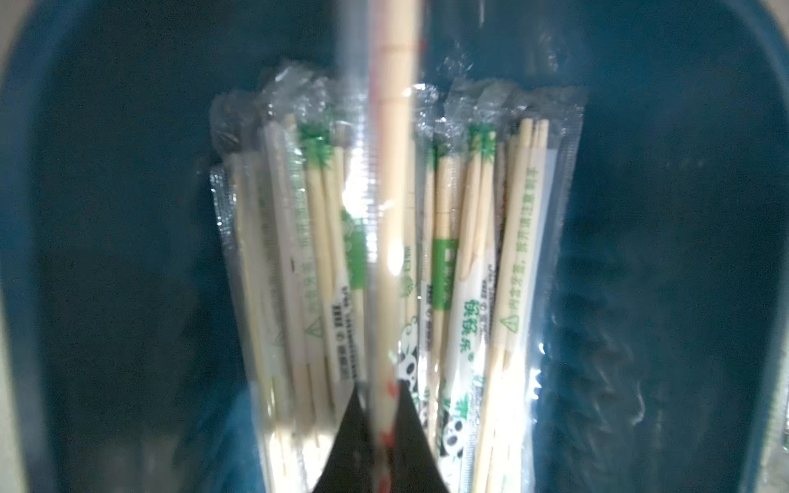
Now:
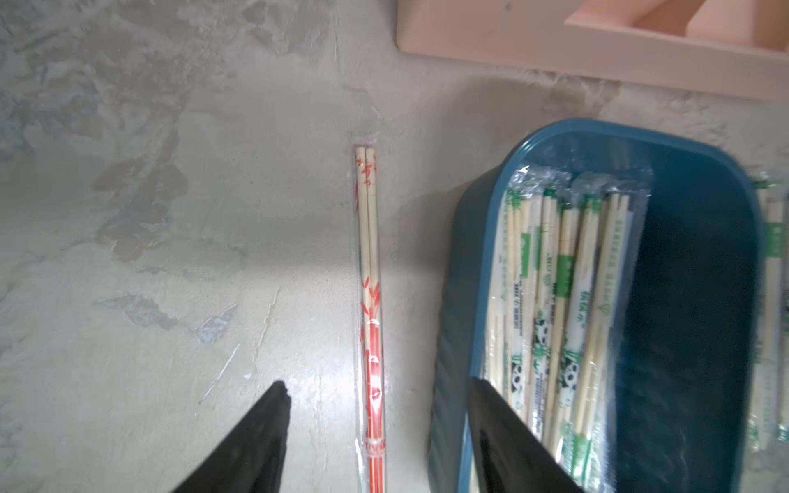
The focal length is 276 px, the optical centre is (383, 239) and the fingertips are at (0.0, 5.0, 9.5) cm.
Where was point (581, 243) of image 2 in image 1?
[465, 216]
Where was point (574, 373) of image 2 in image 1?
[458, 432]
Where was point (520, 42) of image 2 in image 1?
out of view
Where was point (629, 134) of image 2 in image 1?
out of view
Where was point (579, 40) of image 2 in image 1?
out of view
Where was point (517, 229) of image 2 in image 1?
[330, 203]
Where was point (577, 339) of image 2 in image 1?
[460, 379]
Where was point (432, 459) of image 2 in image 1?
out of view
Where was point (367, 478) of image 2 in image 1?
out of view
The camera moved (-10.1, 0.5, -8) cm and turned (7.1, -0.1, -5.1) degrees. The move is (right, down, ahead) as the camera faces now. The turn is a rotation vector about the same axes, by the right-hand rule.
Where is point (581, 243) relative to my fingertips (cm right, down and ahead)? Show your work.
In image 1: (465, 216)
Lens distortion: small
Without the rotation = (465, 216) rotated by (-7.1, 0.1, 5.1) degrees = (466, 258)
Parallax in x = 466 - 581 = -115 px
Pixels from centre = 466 - 383 = 83 px
Depth = (focal length · move right - pixels from centre · move ahead) / parallax = (276 · (-10.1) - 83 · (-8)) / (-115) = (-2787.6 - (-664)) / (-115) = -2123.6 / (-115) = 18.5 cm
Right of the camera = (x - centre x) · depth / focal length = (581 - 383) · 18.5 / 276 = 13.3 cm
Down from the camera = (y - centre y) · depth / focal length = (243 - 239) · 18.5 / 276 = 0.3 cm
Offset = (right, down, depth) - fingertips = (13.3, 0.3, 18.5) - (0.0, 5.0, 9.5) = (13.3, -4.7, 9.0) cm
Between the fingers? no
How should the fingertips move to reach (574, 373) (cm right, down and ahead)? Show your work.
In image 1: (458, 432)
Lens distortion: small
Without the rotation = (458, 432) rotated by (-7.1, 0.1, 5.1) degrees = (446, 495)
Parallax in x = 446 - 574 = -128 px
Pixels from centre = 446 - 383 = 63 px
Depth = (focal length · move right - pixels from centre · move ahead) / parallax = (276 · (-10.1) - 63 · (-8)) / (-128) = (-2787.6 - (-504)) / (-128) = -2283.6 / (-128) = 17.8 cm
Right of the camera ≈ 12.4 cm
Down from the camera ≈ 8.1 cm
Offset = (right, down, depth) - fingertips = (12.4, 8.1, 17.8) - (0.0, 5.0, 9.5) = (12.4, 3.1, 8.3) cm
Between the fingers? no
